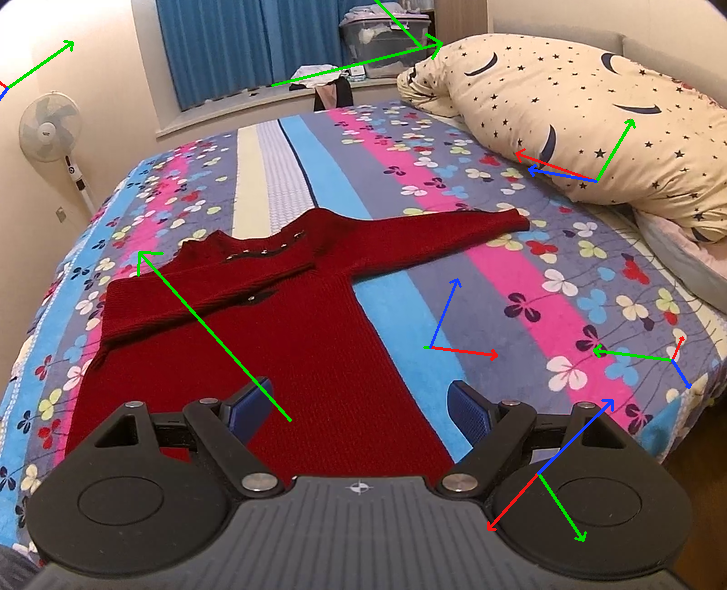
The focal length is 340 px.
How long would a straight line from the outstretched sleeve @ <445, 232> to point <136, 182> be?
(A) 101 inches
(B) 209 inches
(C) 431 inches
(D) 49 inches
(D) 49 inches
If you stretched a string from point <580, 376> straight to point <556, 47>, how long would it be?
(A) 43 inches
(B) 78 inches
(A) 43 inches
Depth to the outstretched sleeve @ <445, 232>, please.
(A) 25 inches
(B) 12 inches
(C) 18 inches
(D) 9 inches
(A) 25 inches
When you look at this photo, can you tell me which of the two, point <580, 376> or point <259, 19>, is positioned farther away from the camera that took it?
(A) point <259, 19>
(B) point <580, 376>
(A) point <259, 19>
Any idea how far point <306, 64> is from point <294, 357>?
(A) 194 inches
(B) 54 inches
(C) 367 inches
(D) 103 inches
(D) 103 inches
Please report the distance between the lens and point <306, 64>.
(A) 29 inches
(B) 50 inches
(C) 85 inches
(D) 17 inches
(C) 85 inches
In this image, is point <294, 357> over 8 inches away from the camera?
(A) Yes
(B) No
(A) Yes
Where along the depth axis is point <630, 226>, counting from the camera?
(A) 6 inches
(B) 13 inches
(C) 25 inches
(C) 25 inches
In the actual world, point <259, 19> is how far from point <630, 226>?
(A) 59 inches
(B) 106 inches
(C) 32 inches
(B) 106 inches
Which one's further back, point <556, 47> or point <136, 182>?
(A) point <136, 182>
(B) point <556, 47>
(A) point <136, 182>
